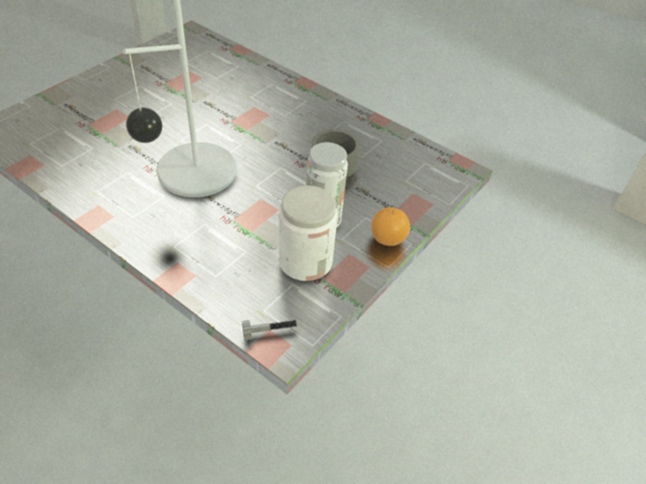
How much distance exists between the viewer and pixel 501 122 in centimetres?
235.7

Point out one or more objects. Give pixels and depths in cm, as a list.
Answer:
- ball (144, 125): 95.6 cm
- bolt (264, 327): 90.8 cm
- jar (307, 232): 90.7 cm

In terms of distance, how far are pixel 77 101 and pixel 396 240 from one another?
75.2 cm

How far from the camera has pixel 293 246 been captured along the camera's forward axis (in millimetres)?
936

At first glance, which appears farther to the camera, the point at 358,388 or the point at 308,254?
the point at 358,388

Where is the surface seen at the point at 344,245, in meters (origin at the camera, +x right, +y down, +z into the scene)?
(0.037, 0.006, 1.054)

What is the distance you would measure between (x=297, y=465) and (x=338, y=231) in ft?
2.073

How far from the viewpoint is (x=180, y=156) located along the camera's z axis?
3.826 ft

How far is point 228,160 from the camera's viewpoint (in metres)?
1.167

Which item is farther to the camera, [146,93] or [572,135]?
[572,135]

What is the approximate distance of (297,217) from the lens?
901mm

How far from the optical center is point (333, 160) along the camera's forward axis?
96.8 centimetres

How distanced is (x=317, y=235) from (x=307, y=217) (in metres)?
0.034

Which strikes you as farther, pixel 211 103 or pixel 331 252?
pixel 211 103

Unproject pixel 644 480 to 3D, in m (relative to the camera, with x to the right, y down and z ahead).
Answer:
(0.752, 0.558, 1.430)

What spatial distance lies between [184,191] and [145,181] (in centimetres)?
8.7

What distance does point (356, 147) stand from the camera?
1.162 metres

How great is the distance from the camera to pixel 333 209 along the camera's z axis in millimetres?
917
